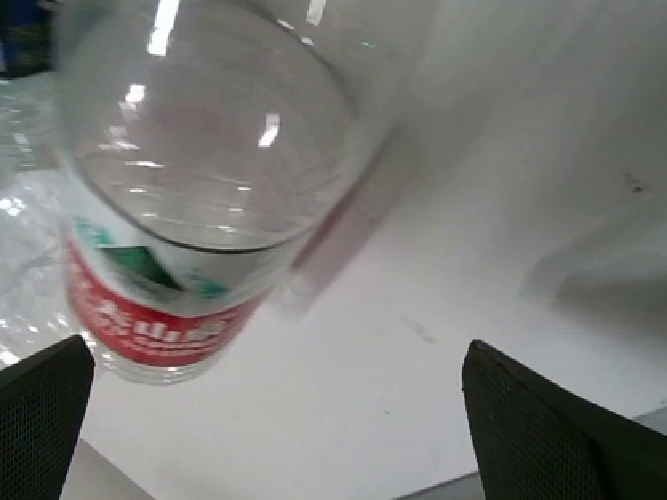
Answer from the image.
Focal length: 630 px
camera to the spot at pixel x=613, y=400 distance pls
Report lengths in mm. 172 millimeters
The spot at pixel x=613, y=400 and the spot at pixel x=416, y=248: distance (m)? 0.068 meters
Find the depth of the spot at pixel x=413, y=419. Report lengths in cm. 24.8 centimeters
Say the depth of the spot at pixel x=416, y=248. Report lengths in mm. 176 millimeters
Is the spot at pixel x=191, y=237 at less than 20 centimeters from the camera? Yes
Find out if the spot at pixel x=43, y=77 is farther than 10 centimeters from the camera Yes
